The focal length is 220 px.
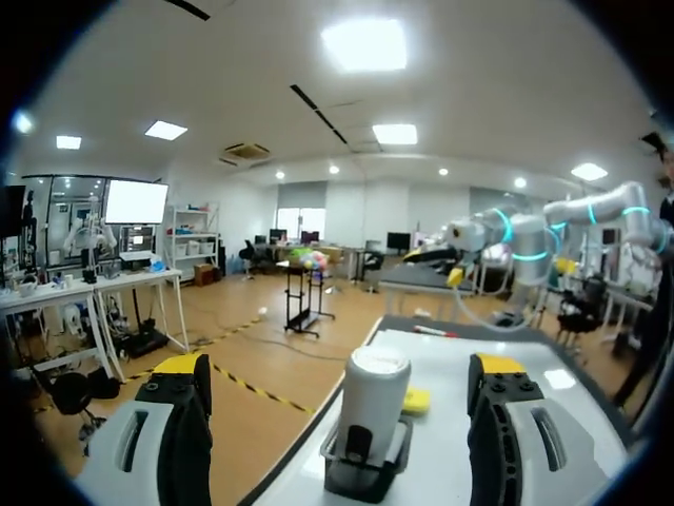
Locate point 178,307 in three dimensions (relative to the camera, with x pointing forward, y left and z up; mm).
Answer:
(1425, 1326, -376)

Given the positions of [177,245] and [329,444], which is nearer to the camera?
[329,444]

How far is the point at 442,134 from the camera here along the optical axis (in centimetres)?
262.9

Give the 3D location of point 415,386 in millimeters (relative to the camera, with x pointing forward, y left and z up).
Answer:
(382, -147, -253)

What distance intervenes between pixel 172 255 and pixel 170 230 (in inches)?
20.25

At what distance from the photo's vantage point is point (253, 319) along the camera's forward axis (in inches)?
99.34

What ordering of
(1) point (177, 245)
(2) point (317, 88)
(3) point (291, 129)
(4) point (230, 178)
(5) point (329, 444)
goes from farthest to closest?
(4) point (230, 178)
(1) point (177, 245)
(3) point (291, 129)
(2) point (317, 88)
(5) point (329, 444)

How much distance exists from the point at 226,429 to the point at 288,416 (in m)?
0.39

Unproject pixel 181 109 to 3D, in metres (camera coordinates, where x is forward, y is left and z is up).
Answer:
(1.737, 2.003, 1.893)

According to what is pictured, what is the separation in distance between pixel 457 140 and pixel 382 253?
2.70 metres

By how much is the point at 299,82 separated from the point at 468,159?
10.140 feet

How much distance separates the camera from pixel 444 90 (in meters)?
1.62

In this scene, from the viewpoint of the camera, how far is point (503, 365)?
78mm

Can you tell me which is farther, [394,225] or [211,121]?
[394,225]

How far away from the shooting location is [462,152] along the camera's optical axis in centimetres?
304.1

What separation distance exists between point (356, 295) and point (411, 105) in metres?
3.24

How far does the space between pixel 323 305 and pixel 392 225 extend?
2604mm

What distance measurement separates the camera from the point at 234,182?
4.71 metres

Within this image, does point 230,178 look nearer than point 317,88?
No

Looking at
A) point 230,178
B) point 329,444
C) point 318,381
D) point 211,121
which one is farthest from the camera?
point 230,178

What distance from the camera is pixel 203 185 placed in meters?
4.01

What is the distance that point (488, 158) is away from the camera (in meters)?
3.00

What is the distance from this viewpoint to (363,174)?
475.6 centimetres
